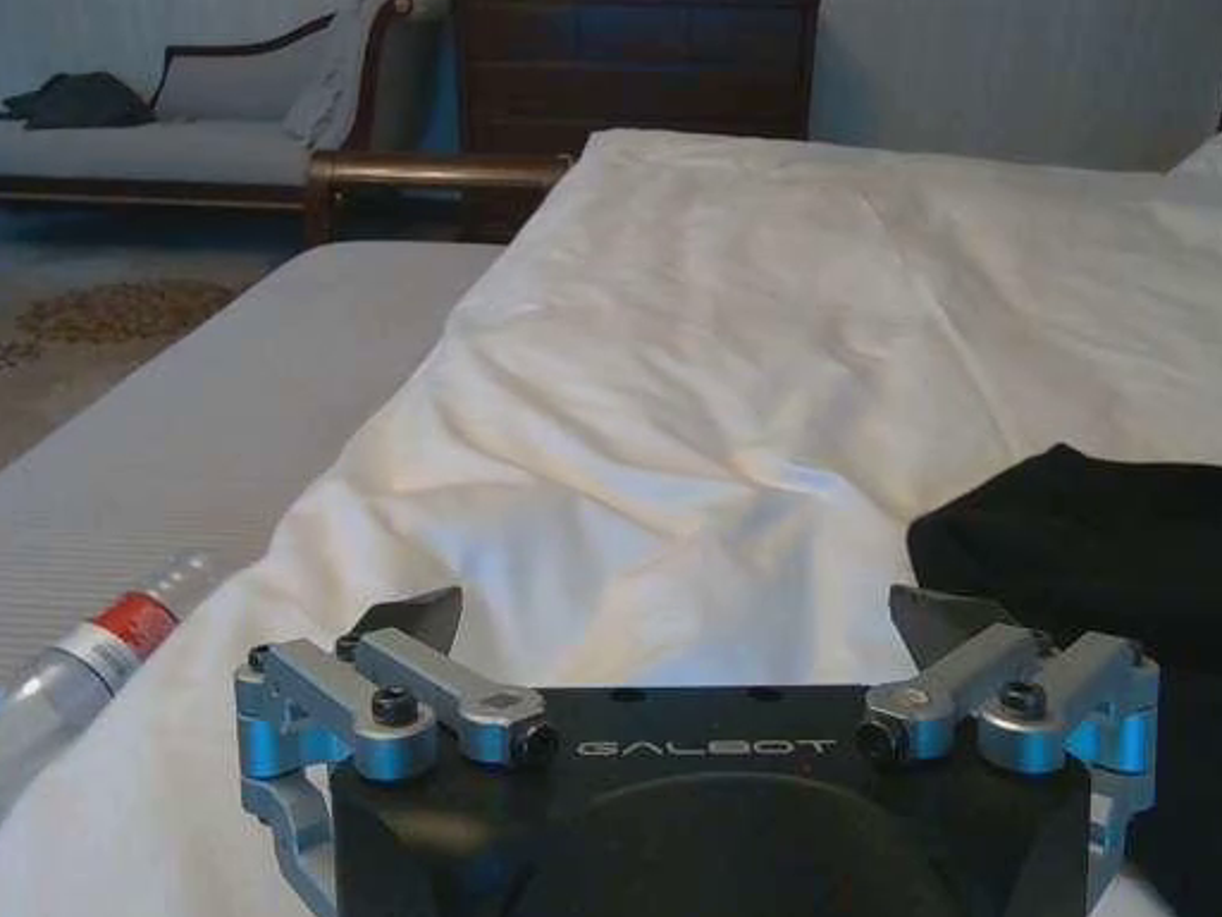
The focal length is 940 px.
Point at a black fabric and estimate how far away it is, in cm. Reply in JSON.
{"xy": [68, 101], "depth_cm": 318.6}
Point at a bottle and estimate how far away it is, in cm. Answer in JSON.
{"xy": [41, 710], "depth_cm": 52.9}
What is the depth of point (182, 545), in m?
0.80
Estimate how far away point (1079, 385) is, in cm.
65.9
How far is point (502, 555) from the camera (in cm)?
46.2
